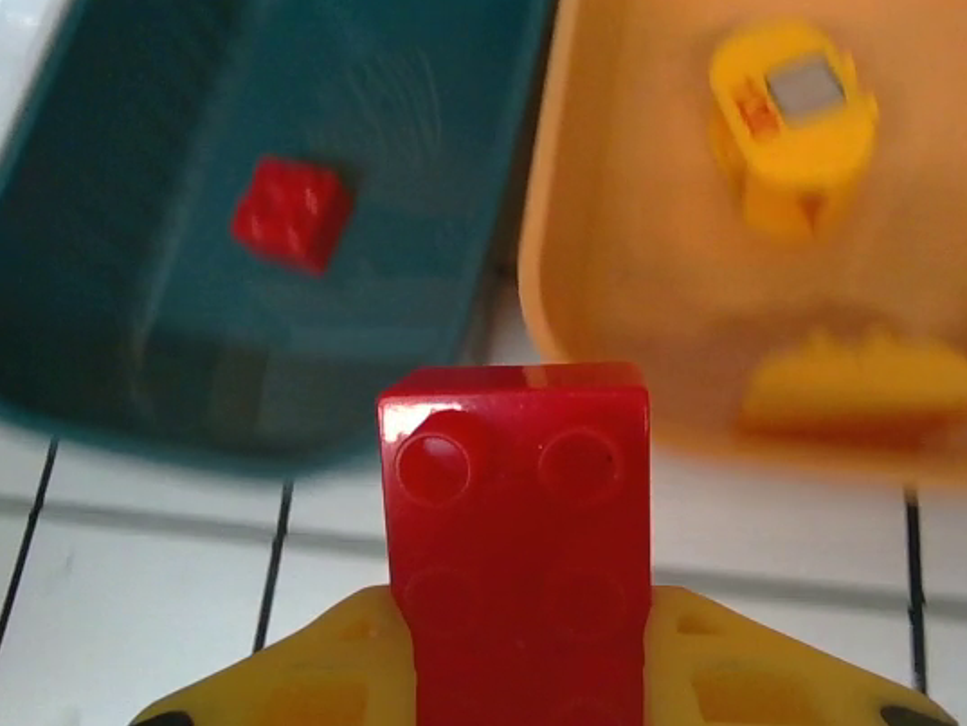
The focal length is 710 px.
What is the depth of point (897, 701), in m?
0.062
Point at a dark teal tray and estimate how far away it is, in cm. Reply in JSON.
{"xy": [112, 323], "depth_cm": 26.1}
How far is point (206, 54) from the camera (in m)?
0.290
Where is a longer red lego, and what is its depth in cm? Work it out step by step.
Position in the image: (514, 463)
Endpoints: (390, 587), (650, 582)
Span in pixels = √((650 − 390)² + (587 − 582)²) = 260 px
Physical span ≈ 2.9 cm
Distance from the camera = focal length × physical span ÷ span in pixels = 710 × 2.9 ÷ 260 = 7.9 cm
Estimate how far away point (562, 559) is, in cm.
8.0
